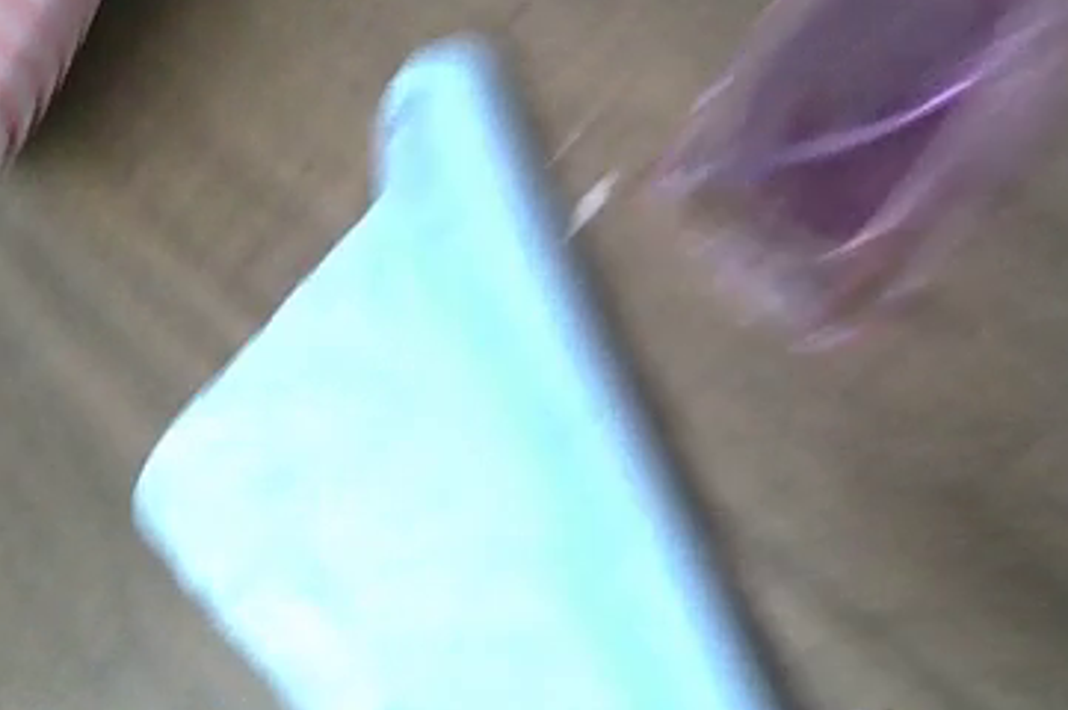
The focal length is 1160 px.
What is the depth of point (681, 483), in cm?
19.1
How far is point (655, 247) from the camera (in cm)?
19.9
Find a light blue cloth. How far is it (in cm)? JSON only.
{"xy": [421, 504], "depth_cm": 20.3}
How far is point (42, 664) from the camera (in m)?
0.221
